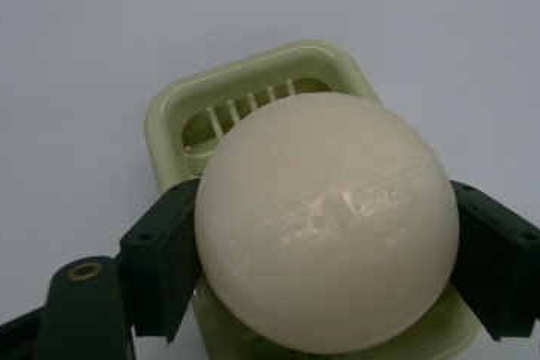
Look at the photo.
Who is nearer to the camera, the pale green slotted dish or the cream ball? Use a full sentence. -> Comparing the pale green slotted dish and the cream ball, the smaller distance from the camera belongs to the cream ball.
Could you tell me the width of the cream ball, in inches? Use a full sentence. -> The span of the cream ball from edge to edge is 2.3 inches.
